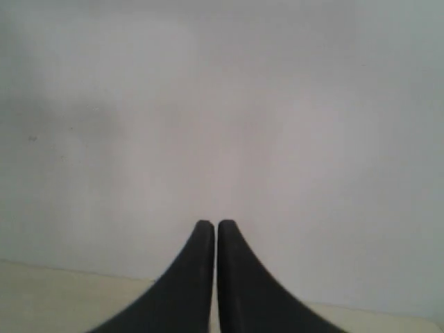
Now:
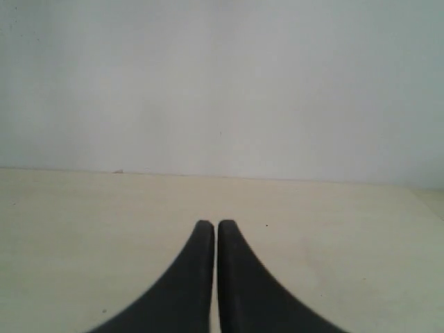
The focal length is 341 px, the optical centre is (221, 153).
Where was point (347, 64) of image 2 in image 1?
[364, 203]
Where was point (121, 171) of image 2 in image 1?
hidden
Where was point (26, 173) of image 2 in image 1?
[74, 281]
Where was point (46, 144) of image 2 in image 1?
[96, 256]
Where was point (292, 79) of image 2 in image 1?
[314, 213]
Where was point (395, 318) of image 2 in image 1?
out of view
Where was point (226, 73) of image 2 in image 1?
[256, 205]
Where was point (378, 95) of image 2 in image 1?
[395, 231]
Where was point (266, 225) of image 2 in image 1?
out of view
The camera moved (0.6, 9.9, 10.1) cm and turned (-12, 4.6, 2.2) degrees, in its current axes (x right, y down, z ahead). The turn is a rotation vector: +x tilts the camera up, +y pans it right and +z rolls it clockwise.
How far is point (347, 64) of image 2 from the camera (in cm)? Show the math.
Match in image 1: (364, 203)
Lens distortion: small
With the camera's turn undone = (364, 203) rotated by (12, -4.6, -2.2) degrees = (332, 126)
Shift in y = 126 - 64 = 62 px
Pixels from centre = 126 - 153 = -27 px
Depth = (focal length * move down - pixels from centre * move ahead) / shift = (341 * 9.9 - (-27) * 10.1) / 62 = (3375.9 - (-272.7)) / 62 = 3648.6 / 62 = 58.8 cm
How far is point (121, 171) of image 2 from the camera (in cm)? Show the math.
Match in image 1: hidden, so can't triangulate
Depth by eye ≈ 70.2 cm
